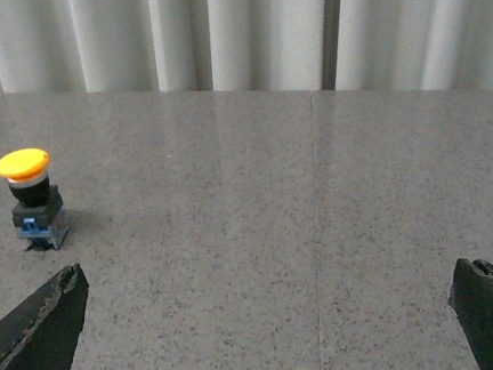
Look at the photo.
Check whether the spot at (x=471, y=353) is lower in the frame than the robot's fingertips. yes
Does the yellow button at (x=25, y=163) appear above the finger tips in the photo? yes
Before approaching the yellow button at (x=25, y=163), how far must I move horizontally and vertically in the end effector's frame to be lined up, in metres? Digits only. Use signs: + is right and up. -0.152, -0.092
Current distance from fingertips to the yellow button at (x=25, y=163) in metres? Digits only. 0.281
